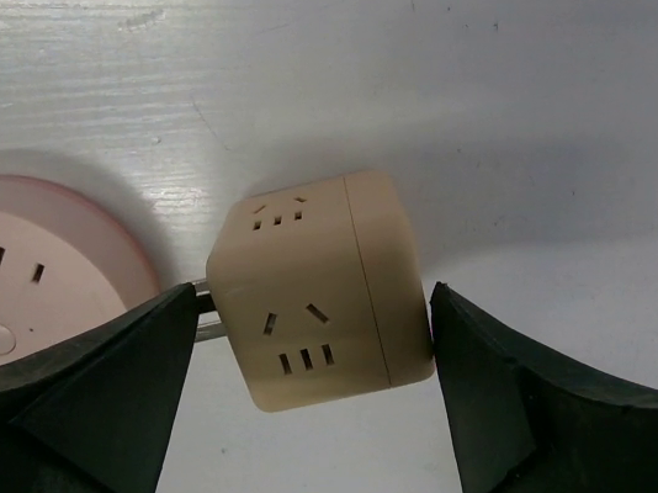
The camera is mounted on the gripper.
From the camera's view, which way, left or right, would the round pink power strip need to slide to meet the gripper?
right

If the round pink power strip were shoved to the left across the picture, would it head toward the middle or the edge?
the edge

